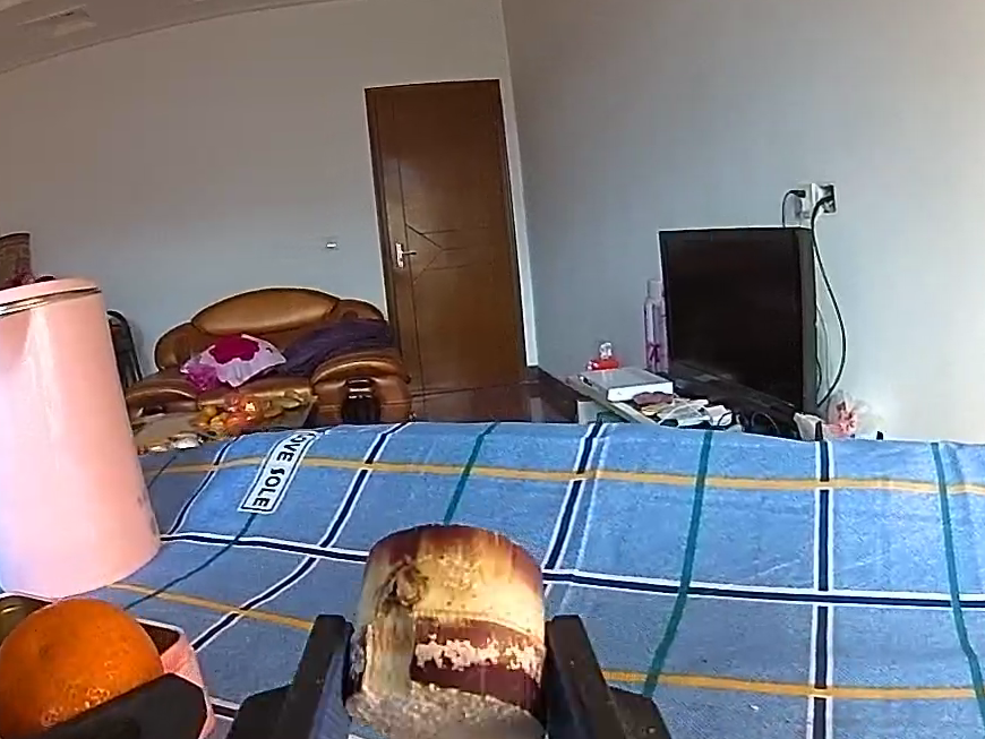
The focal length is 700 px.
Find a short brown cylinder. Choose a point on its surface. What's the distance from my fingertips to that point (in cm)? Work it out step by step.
Where the fingertips would meet: at (448, 648), depth ~ 12.9 cm
Short brown cylinder: at (448, 644), depth ~ 10.1 cm
Ahead = object depth - fingertip depth = 10.1 - 12.9 = -2.8 cm
Right of the fingertips ~ 0.0 cm
Down from the fingertips ~ -0.9 cm
Straight-line distance = sqrt(ahead**2 + right**2 + down**2) = sqrt((-2.8)**2 + 0.0**2 + (-0.9)**2) = 2.9 cm
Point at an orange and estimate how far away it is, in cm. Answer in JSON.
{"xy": [71, 654], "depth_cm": 13.9}
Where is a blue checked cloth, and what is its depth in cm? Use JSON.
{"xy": [933, 624], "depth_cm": 28.3}
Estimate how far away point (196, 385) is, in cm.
348.2
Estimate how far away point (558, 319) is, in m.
4.034
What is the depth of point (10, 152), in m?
3.712
